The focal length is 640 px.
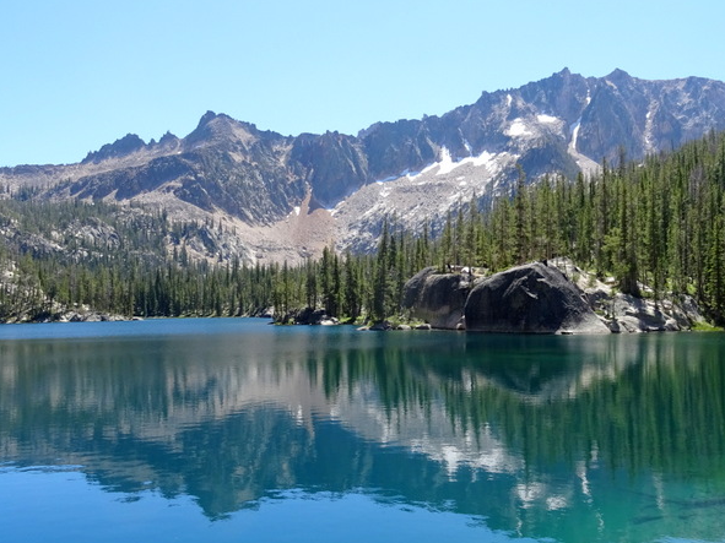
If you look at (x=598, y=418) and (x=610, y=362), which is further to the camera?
(x=610, y=362)

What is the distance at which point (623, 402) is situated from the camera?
41.3m

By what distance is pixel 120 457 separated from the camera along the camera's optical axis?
31.3m

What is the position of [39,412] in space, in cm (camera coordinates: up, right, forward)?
(-985, -2251, 4373)

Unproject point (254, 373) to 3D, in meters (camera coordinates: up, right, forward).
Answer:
(-10.39, -11.01, 64.37)

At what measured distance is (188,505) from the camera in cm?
2386

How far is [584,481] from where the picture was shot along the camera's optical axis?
25269 millimetres

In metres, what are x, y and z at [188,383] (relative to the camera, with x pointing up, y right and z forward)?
(-10.16, -15.84, 57.30)

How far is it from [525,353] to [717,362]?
66.3 ft

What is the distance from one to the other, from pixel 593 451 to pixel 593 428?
505 centimetres

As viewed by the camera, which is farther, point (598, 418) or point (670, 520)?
point (598, 418)

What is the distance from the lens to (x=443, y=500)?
23.6 metres

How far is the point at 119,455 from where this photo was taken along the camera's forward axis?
104 ft

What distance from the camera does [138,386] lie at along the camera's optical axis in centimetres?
5485

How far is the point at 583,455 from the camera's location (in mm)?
29217

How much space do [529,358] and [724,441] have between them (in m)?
38.3

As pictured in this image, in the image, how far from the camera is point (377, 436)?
1372 inches

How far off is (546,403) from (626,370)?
732 inches

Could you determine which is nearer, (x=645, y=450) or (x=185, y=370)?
(x=645, y=450)

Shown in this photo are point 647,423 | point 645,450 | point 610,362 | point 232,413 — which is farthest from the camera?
point 610,362

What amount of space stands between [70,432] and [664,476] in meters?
31.9

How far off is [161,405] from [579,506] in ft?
107

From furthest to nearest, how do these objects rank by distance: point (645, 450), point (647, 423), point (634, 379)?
point (634, 379) > point (647, 423) > point (645, 450)
